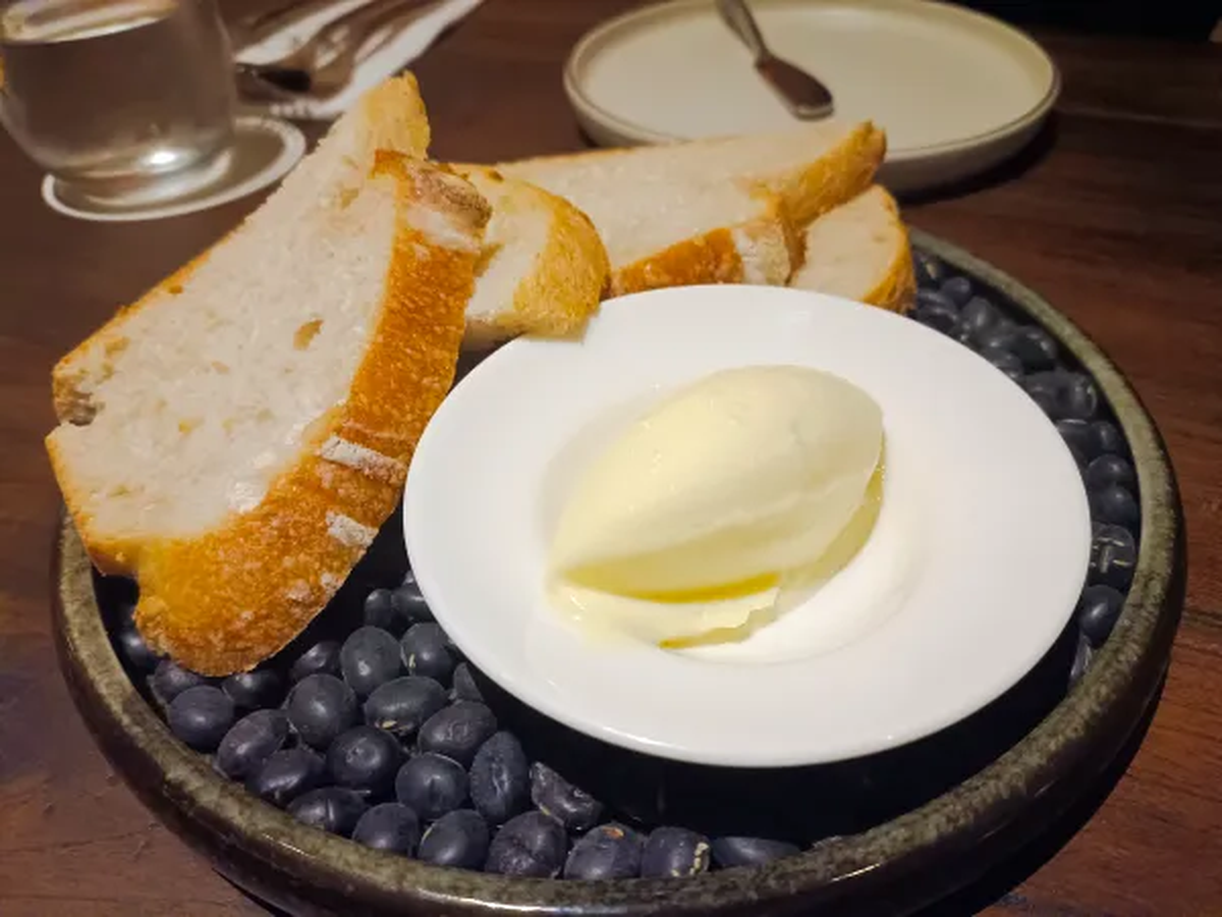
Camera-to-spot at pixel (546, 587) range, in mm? 261 millimeters
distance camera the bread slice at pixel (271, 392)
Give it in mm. 303 millimeters
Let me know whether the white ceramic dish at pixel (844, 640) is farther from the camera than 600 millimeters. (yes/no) No
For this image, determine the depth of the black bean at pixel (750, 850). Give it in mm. 238 millimeters
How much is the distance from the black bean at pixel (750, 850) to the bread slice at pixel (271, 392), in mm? 131 millimeters
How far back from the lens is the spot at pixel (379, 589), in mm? 288 millimeters
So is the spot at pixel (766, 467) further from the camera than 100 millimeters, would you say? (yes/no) Yes
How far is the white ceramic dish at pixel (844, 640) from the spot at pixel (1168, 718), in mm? 61 millimeters
